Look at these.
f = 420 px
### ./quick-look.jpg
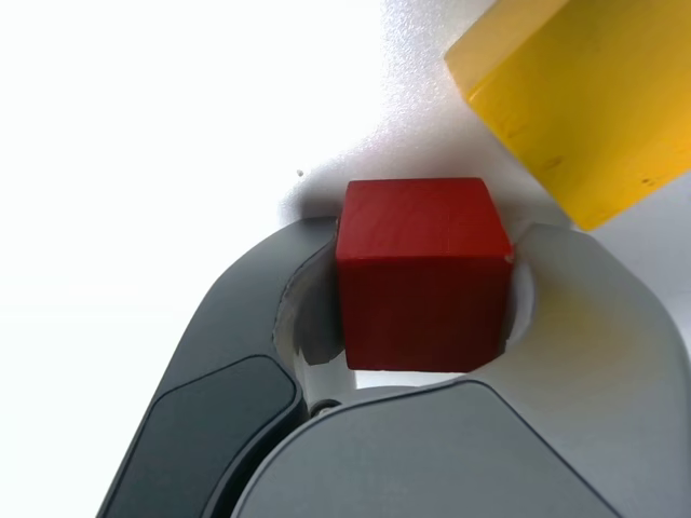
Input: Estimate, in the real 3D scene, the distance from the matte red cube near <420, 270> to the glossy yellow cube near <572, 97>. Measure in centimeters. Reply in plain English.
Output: The segment joining the matte red cube near <420, 270> and the glossy yellow cube near <572, 97> has a length of 4.5 cm.
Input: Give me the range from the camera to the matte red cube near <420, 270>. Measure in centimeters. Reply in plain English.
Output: The matte red cube near <420, 270> lies at roughly 9.6 cm from the camera.
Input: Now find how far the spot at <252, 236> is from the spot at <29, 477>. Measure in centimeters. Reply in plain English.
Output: Measured point to point, the spot at <29, 477> and the spot at <252, 236> are 26.6 cm apart.
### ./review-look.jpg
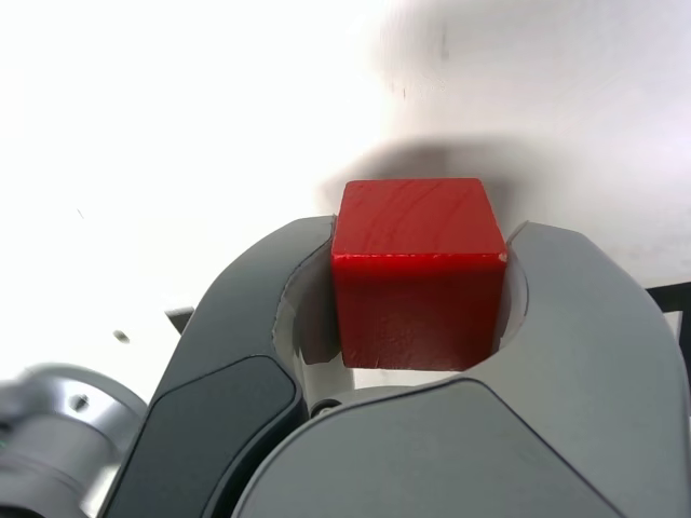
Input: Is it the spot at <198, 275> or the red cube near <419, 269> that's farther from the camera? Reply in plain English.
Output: In terms of distance to the camera, between the spot at <198, 275> and the red cube near <419, 269> the larger belongs to the spot at <198, 275>.
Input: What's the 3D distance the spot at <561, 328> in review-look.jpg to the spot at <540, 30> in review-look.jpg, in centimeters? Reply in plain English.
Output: The estimated distance from the spot at <540, 30> in review-look.jpg to the spot at <561, 328> in review-look.jpg is 12.6 cm.
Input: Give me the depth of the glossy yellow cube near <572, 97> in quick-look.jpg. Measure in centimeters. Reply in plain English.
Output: In camera coordinates, the glossy yellow cube near <572, 97> in quick-look.jpg has a depth of 7.1 cm.
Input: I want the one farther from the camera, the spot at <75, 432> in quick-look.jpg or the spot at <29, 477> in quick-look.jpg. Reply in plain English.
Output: Comparing the spot at <75, 432> in quick-look.jpg with the spot at <29, 477> in quick-look.jpg, the object at greater depth is the spot at <29, 477> in quick-look.jpg.
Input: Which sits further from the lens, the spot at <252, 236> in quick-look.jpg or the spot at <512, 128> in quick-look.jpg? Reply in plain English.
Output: Between the spot at <252, 236> in quick-look.jpg and the spot at <512, 128> in quick-look.jpg, the one that lies farther from the camera is the spot at <252, 236> in quick-look.jpg.
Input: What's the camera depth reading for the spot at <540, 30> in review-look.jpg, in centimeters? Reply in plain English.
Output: The distance from the camera to the spot at <540, 30> in review-look.jpg is 14.8 cm.
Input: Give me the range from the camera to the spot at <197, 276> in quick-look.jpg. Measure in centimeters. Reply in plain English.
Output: The spot at <197, 276> in quick-look.jpg sits 15.6 cm from the camera.
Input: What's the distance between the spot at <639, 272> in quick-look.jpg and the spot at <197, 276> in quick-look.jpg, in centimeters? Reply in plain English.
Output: The distance separating the spot at <639, 272> in quick-look.jpg and the spot at <197, 276> in quick-look.jpg is roughly 15.3 cm.
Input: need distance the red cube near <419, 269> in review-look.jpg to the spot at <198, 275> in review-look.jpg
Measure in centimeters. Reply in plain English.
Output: The Euclidean distance from the red cube near <419, 269> in review-look.jpg to the spot at <198, 275> in review-look.jpg measures 16.4 cm.
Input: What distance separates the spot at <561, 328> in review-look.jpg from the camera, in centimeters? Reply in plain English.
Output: Measured from the camera, the spot at <561, 328> in review-look.jpg is 7.0 cm away.
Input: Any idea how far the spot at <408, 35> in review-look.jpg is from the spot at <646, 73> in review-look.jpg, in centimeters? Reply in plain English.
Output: The spot at <408, 35> in review-look.jpg and the spot at <646, 73> in review-look.jpg are 8.8 cm apart.
